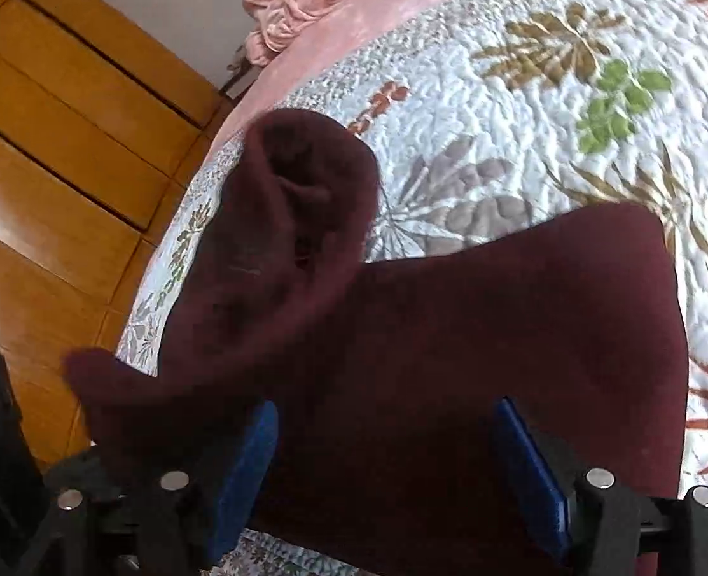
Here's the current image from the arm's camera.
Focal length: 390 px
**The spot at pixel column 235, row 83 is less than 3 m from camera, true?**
Yes

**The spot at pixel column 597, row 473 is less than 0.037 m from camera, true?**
No

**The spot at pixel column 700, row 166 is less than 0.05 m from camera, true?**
No

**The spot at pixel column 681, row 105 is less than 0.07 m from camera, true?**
No

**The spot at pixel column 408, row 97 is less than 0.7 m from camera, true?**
Yes

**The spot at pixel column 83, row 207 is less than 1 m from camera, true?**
No

